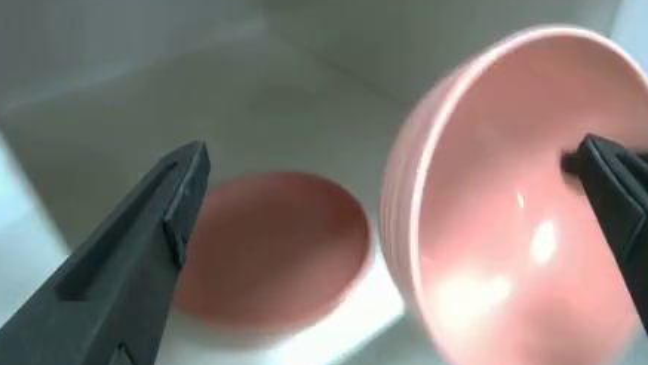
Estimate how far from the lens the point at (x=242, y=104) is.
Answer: 0.616 metres
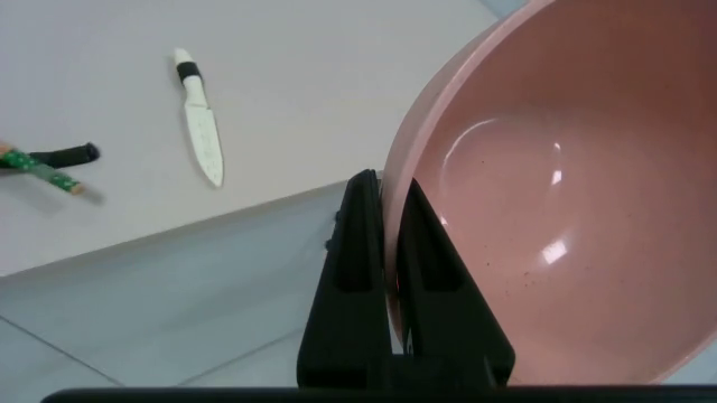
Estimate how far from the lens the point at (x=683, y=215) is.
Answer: 0.145 metres
